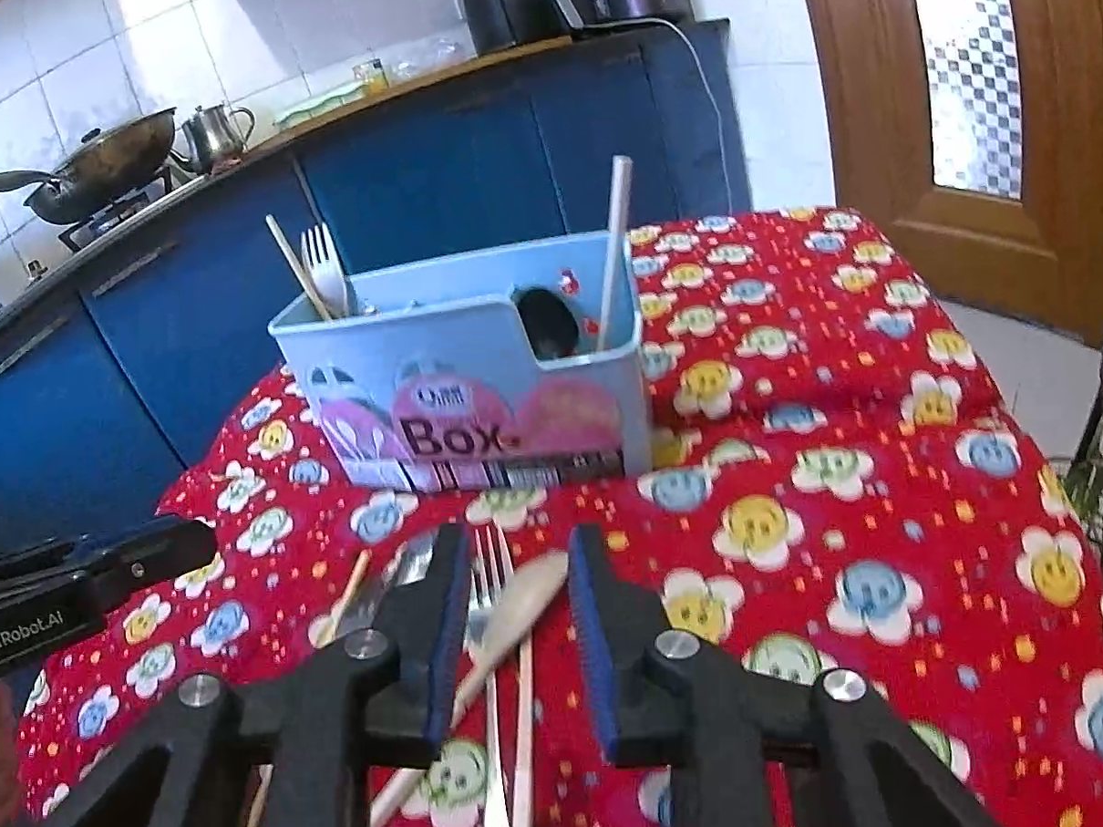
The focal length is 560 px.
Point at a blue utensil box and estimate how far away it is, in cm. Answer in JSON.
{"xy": [425, 392], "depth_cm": 26.8}
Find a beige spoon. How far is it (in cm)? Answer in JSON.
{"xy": [537, 582], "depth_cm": 22.5}
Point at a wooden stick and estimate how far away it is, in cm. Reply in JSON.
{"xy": [623, 166], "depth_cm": 24.8}
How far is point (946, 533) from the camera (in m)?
0.18
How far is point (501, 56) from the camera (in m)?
0.88
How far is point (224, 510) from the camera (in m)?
0.35
